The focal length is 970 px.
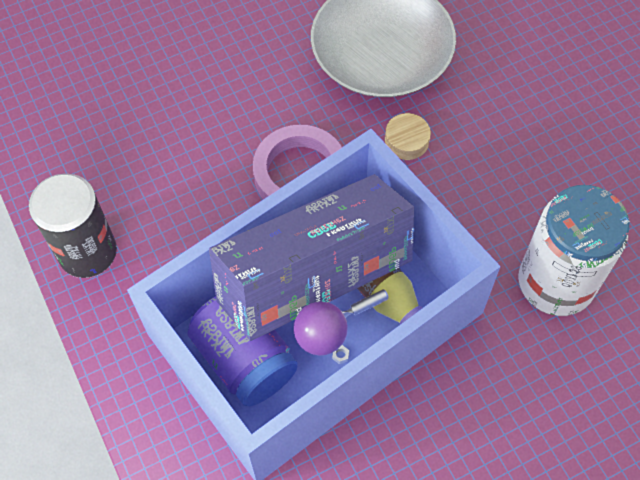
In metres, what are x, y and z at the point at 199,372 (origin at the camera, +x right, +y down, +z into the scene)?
(-0.111, 0.122, 0.894)

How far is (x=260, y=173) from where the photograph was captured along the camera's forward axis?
1.10 m

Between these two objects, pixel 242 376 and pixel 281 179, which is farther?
pixel 281 179

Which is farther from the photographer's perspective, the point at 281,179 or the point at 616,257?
the point at 281,179

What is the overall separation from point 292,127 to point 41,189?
0.30 m

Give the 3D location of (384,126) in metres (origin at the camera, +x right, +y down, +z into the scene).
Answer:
(0.077, -0.135, 1.154)

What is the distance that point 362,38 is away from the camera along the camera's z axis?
3.962 feet

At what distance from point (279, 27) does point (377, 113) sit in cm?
17.7

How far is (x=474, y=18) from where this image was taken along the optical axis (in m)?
1.23

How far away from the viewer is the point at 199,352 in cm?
102.6

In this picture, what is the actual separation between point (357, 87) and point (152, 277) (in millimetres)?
374

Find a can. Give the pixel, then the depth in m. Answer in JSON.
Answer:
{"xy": [73, 225], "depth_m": 0.963}

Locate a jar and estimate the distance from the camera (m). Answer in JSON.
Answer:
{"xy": [573, 249], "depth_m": 0.916}

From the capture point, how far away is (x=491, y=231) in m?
1.09

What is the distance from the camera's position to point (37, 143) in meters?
1.15

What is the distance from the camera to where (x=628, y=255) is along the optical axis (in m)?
1.08

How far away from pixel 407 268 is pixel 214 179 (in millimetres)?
247

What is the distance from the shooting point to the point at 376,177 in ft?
3.26

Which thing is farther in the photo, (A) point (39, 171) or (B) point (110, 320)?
(A) point (39, 171)
